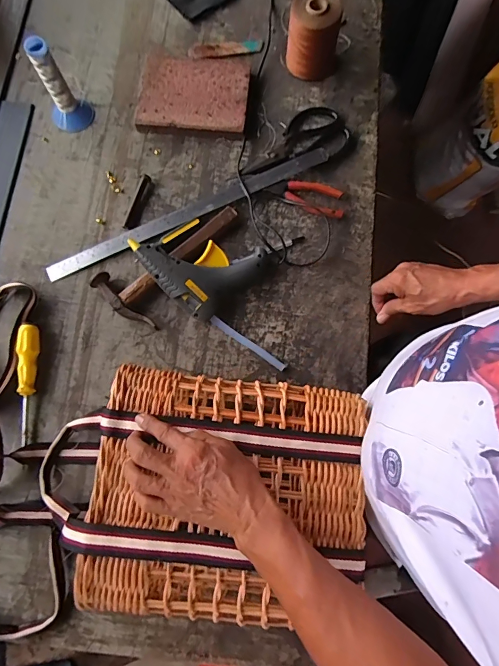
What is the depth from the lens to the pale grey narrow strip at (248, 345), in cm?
58.1
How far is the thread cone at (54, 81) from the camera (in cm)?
60.7
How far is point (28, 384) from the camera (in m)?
0.54
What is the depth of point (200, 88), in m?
0.65
